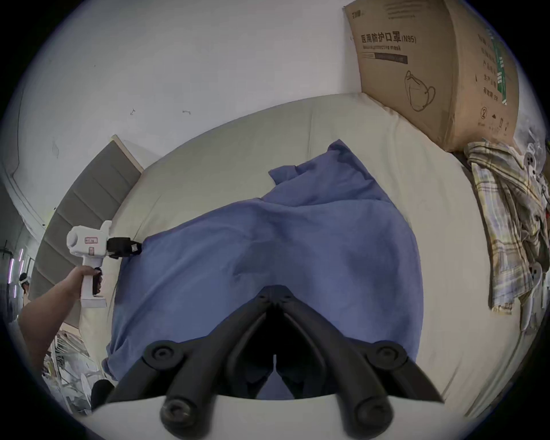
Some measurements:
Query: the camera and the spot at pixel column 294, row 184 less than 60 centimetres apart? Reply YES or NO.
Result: YES
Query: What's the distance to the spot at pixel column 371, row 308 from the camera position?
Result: The depth is 14 centimetres.
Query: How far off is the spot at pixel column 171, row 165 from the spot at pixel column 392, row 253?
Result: Estimated: 84 centimetres.
